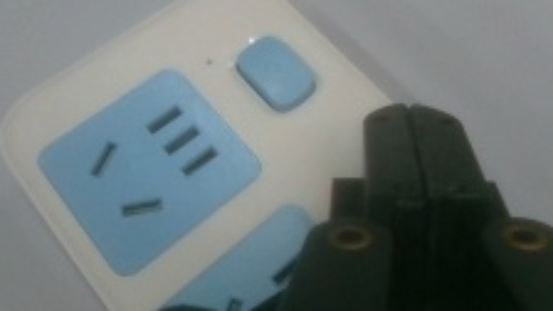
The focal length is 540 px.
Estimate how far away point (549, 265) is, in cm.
6.5
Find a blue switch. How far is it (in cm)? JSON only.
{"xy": [275, 72], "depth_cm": 12.2}
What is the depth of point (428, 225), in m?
0.078
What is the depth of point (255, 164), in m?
0.113
